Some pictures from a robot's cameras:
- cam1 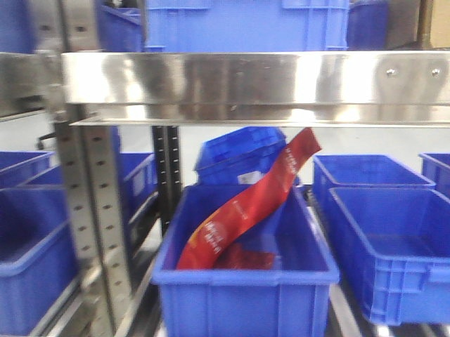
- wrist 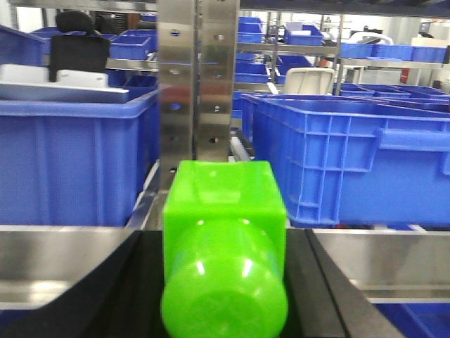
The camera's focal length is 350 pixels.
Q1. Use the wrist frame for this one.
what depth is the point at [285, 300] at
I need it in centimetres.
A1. 7.7 cm

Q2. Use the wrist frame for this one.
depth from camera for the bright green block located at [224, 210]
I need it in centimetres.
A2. 8.5 cm

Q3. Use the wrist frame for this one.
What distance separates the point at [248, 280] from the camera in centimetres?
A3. 7.4 cm

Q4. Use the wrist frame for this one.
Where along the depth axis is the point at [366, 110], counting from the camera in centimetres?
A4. 88.3 cm

